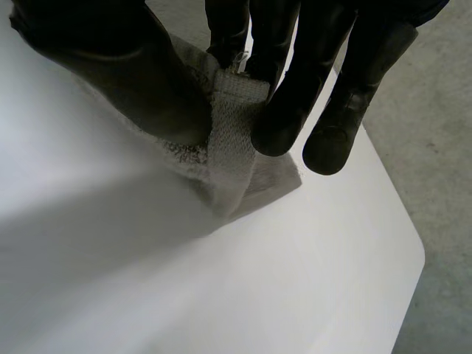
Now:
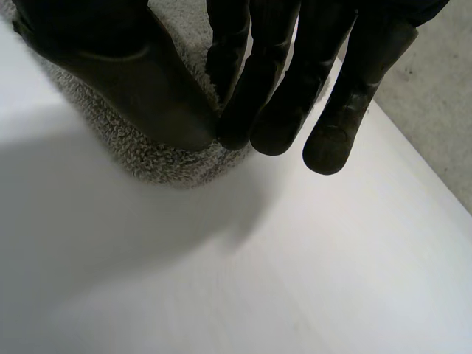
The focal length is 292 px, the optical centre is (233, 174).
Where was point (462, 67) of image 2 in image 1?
[412, 74]
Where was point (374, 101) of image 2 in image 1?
hidden
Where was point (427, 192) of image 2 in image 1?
[361, 169]
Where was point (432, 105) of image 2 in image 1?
[386, 101]
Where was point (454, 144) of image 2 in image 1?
[396, 136]
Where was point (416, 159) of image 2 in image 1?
[364, 142]
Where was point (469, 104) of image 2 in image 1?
[412, 105]
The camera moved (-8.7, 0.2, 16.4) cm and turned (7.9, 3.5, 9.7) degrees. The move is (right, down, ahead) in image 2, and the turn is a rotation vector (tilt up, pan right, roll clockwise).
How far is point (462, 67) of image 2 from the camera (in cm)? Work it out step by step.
Match in image 1: (412, 74)
Lens distortion: small
Corrected for the turn = (412, 74) rotated by (-7.9, -3.5, -9.7) degrees = (367, 95)
Parallax in x = 367 - 462 = -95 px
Pixels from centre = 367 - 233 = 134 px
Depth = (focal length · move right - pixels from centre · move ahead) / parallax = (292 · (-8.7) - 134 · 16.4) / (-95) = (-2540.4 - 2197.6) / (-95) = -4738 / (-95) = 49.9 cm
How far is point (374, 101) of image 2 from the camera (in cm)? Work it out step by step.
Match in image 1: hidden, so can't triangulate
Depth ≈ 57.7 cm
